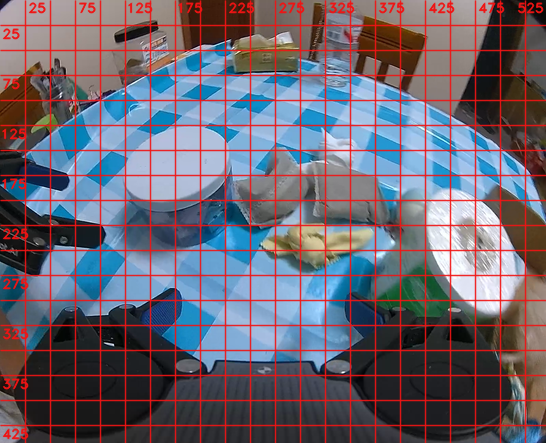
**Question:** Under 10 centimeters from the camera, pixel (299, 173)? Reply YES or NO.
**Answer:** NO.

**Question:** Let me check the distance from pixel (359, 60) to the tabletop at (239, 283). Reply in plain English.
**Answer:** They're about 83.8 centimeters apart.

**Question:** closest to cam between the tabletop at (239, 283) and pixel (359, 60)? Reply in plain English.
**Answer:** The tabletop at (239, 283) is nearer.

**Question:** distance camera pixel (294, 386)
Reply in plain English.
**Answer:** Close to 5.3 centimeters.

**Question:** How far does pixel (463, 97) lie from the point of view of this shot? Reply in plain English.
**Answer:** Close to 212.5 centimeters.

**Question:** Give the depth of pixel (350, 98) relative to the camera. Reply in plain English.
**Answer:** 39.3 centimeters, roughly.

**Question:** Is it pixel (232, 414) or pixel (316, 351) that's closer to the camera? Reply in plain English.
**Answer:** Pixel (232, 414).

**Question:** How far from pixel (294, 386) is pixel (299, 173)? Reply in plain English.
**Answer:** Just about 21.7 centimeters.

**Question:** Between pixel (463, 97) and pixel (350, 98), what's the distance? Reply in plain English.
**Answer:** Around 327.2 centimeters.

